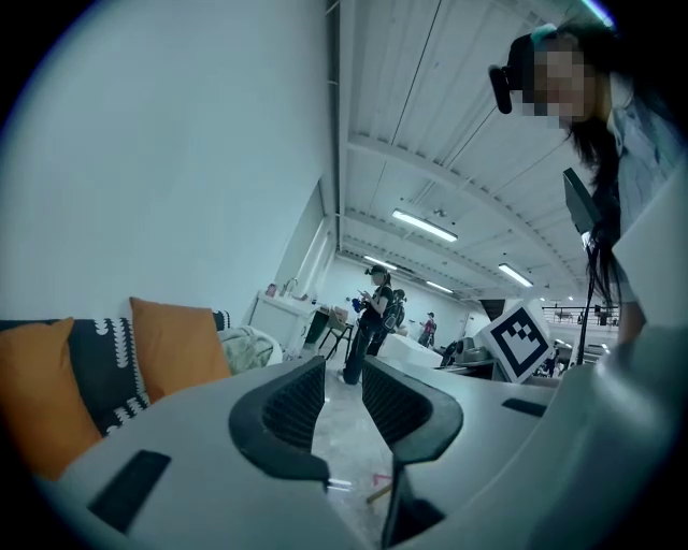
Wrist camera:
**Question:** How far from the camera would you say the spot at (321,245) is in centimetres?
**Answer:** 340cm

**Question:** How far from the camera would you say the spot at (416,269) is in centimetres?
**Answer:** 404cm

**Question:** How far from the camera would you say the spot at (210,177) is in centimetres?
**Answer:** 54cm

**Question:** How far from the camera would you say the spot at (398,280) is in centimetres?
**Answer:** 416cm

